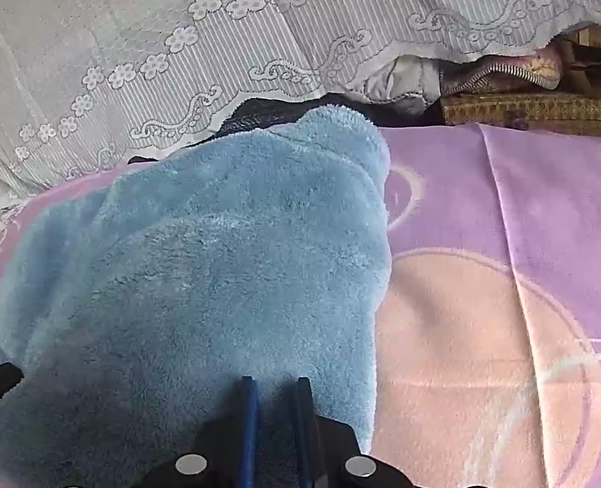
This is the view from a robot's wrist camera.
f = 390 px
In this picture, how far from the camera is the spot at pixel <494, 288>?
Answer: 18.0 cm
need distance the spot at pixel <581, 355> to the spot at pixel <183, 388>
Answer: 16.0 cm
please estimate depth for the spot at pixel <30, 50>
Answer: 52.0 cm
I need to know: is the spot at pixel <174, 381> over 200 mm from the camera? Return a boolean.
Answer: False
